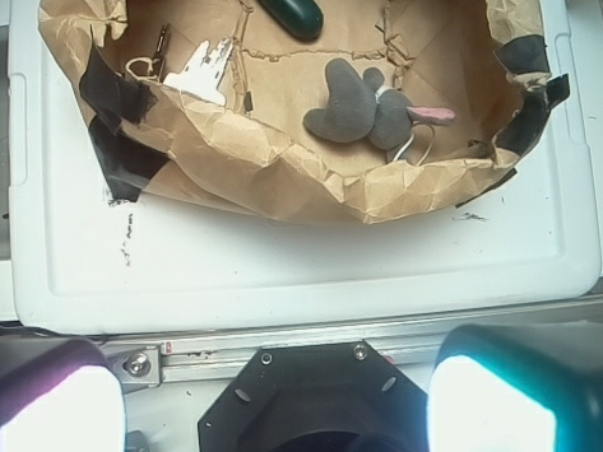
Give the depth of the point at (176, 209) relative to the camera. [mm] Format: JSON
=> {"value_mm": 338}
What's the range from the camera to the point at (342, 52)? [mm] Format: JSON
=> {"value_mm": 338}
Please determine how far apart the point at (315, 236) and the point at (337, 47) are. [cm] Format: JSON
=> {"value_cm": 15.3}
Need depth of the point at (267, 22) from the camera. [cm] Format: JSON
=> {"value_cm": 33.5}
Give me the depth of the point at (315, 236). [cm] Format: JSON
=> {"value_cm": 34.4}
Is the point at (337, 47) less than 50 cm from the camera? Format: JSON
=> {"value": true}
